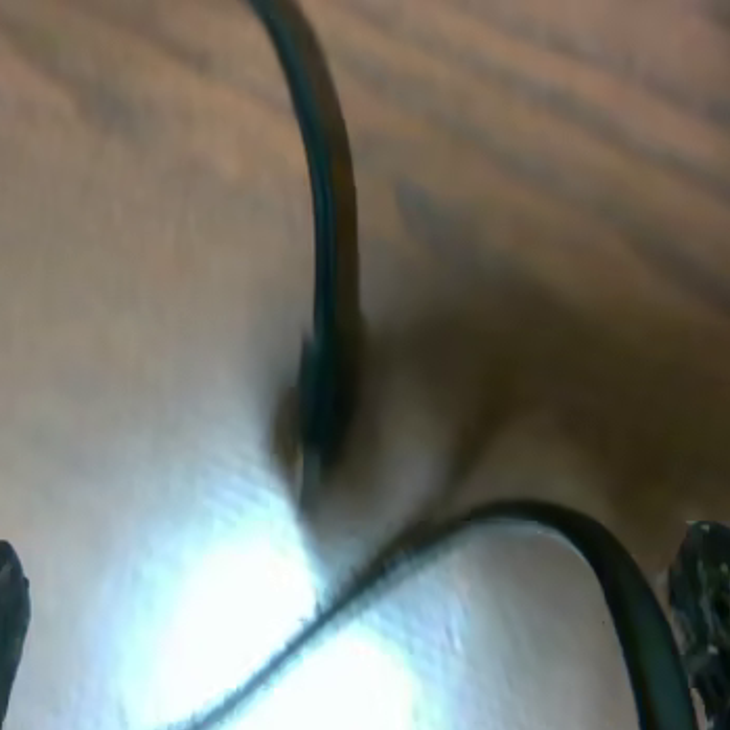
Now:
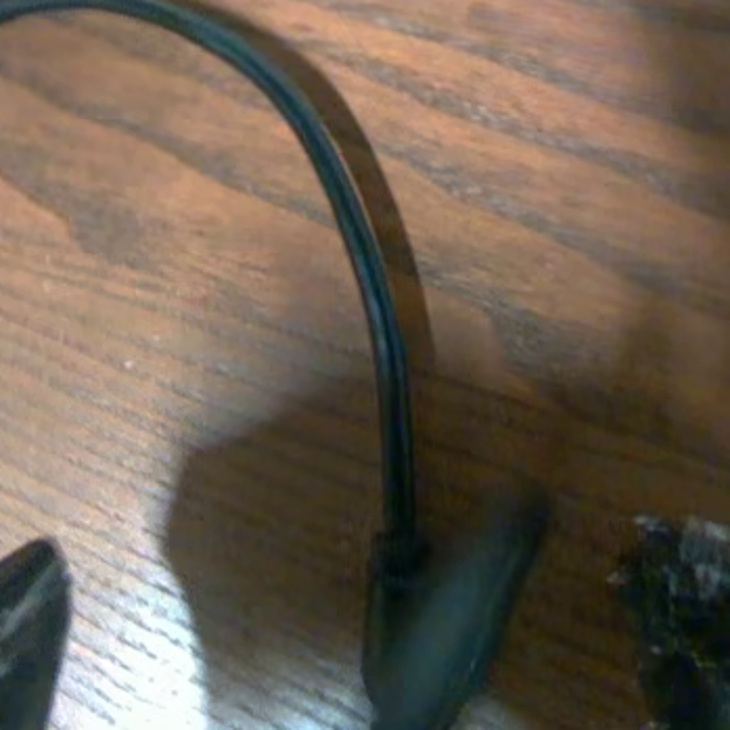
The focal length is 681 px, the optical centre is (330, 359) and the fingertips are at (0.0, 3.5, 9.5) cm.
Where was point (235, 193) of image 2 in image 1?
[210, 85]
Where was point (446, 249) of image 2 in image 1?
[374, 140]
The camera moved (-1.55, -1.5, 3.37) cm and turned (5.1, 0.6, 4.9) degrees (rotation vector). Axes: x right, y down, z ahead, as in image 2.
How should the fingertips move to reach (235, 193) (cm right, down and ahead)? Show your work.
Match in image 1: (210, 85)
Lens distortion: small
With the camera's turn undone = (210, 85) rotated by (-5.1, -0.6, -4.9) degrees = (187, 164)
Shift in x = 187 - 235 = -48 px
Pixels from centre = 187 - 330 = -143 px
Depth = (focal length * move right - pixels from centre * move ahead) / shift = (681 * (-1.55) - (-143) * 3.37) / (-48) = (-1055.55 - (-481.91)) / (-48) = -573.64 / (-48) = 12.0 cm
Right of the camera = (x - centre x) * depth / focal length = (235 - 330) * 12.0 / 681 = -1.7 cm
Down from the camera = (y - centre y) * depth / focal length = (193 - 359) * 12.0 / 681 = -2.9 cm
From the fingertips = (right, down, depth) - fingertips = (-1.7, -2.9, 12.0) - (0.0, 3.5, 9.5) = (-1.7, -6.4, 2.5) cm
Is that point where the fingertips would close? no
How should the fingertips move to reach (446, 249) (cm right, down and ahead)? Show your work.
Match in image 1: (374, 140)
Lens distortion: small
With the camera's turn undone = (374, 140) rotated by (-5.1, -0.6, -4.9) degrees = (350, 203)
Shift in x = 350 - 446 = -96 px
Pixels from centre = 350 - 330 = 20 px
Depth = (focal length * move right - pixels from centre * move ahead) / shift = (681 * (-1.55) - 20 * 3.37) / (-96) = (-1055.55 - 67.4) / (-96) = -1122.95 / (-96) = 11.7 cm
Right of the camera = (x - centre x) * depth / focal length = (446 - 330) * 11.7 / 681 = 2.0 cm
Down from the camera = (y - centre y) * depth / focal length = (249 - 359) * 11.7 / 681 = -1.9 cm
From the fingertips = (right, down, depth) - fingertips = (2.0, -1.9, 11.7) - (0.0, 3.5, 9.5) = (2.0, -5.4, 2.2) cm
Is that point where the fingertips would close? no
